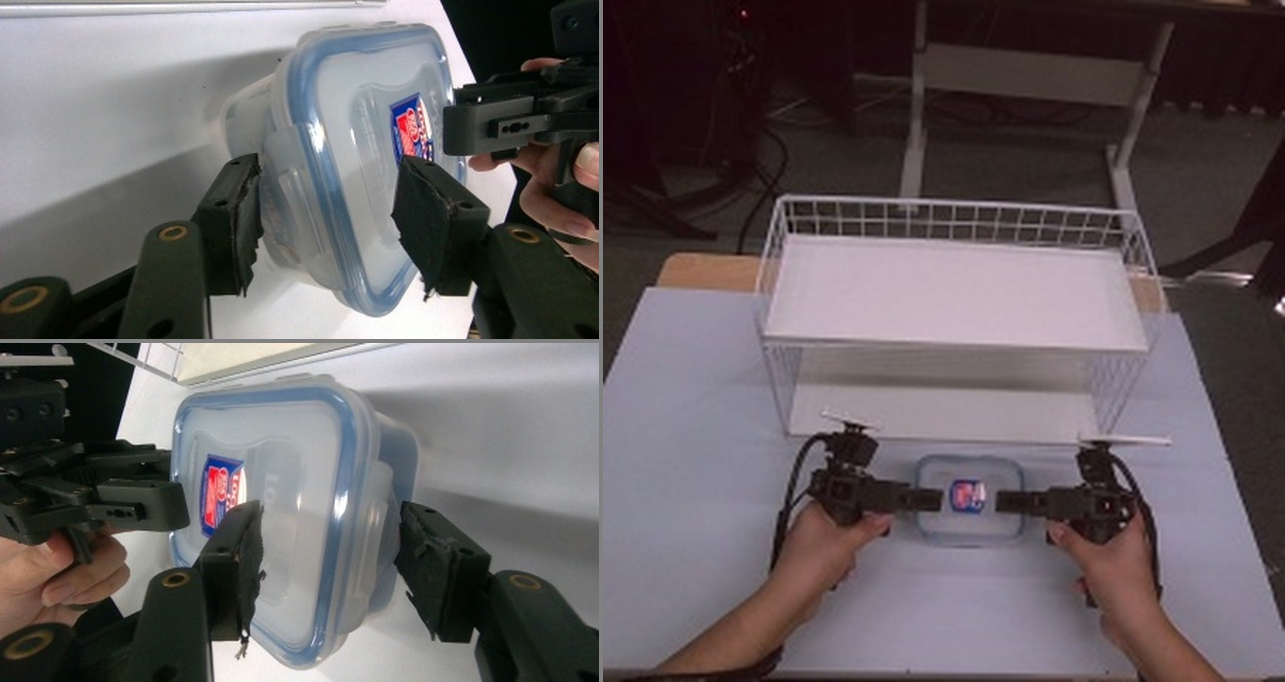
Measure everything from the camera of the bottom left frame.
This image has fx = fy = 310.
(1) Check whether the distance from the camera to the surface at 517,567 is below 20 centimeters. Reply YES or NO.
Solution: YES
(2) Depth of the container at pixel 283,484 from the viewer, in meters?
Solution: 0.092 meters
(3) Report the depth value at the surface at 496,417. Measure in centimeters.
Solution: 11.2 centimeters
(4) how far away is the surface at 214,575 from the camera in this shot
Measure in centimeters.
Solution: 6.9 centimeters
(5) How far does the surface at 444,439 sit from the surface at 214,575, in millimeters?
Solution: 106 millimeters
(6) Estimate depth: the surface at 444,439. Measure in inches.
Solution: 4.9 inches
